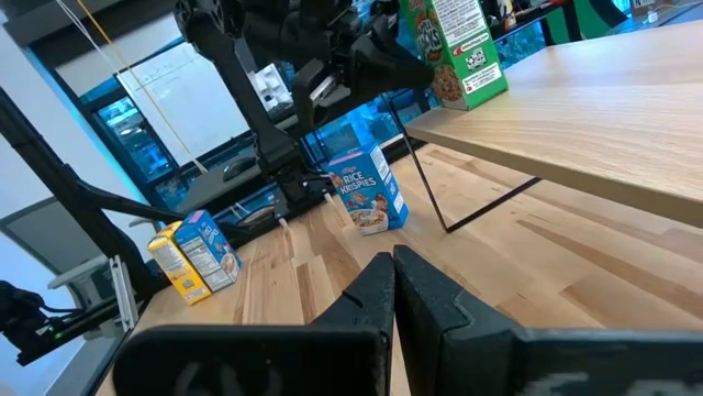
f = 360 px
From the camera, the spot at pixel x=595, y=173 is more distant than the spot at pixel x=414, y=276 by seven centimetres.
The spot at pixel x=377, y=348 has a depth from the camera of four centimetres.
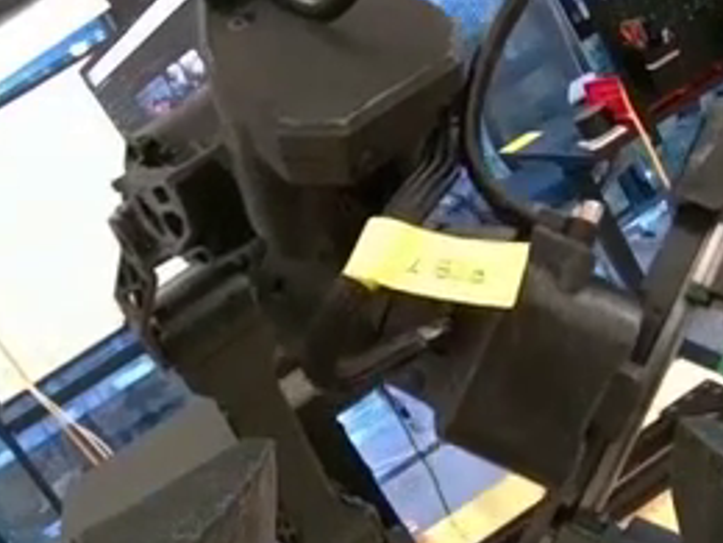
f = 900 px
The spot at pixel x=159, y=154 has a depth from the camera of thirty-two centimetres.
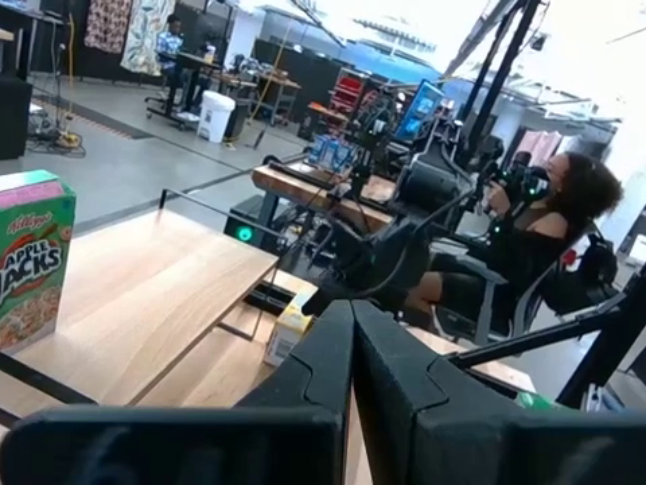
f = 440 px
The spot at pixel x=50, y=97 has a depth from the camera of three hundred seventy-six centimetres.
